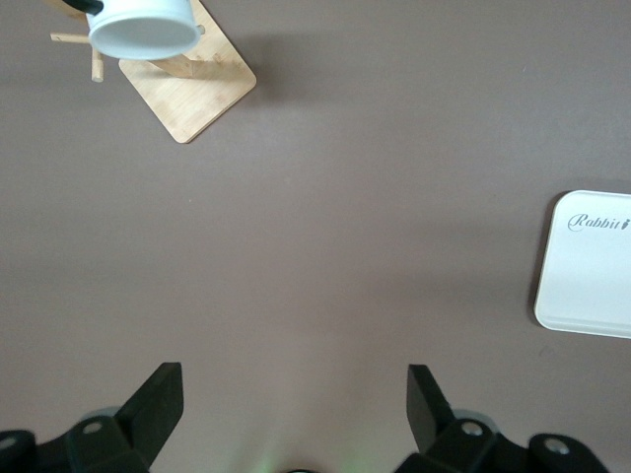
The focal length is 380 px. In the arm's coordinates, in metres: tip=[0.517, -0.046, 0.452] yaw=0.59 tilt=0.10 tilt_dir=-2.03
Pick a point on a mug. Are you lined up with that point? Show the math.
Mug: at (143, 30)
Going straight down, the gripper lands at: (336, 240)
Error right in the picture ~ -0.152 m
Error up in the picture ~ 0.222 m
Picture right, in the arm's axes = (cos(yaw), sin(yaw)) = (cos(0.59), sin(0.59)) = (0.831, 0.556)
Picture up, in the arm's axes = (-sin(yaw), cos(yaw)) = (-0.556, 0.831)
Move = error right * picture right + error up * picture up = -0.152 * (0.831, 0.556) + 0.222 * (-0.556, 0.831) = (-0.250, 0.100) m
Target = tip + move = (0.517, -0.046) + (-0.250, 0.100) = (0.267, 0.054) m
Length of the move = sqrt((-0.250)**2 + 0.100**2) = 0.269 m
Lined up (within 0.02 m)? 0.269 >= 0.02, so no
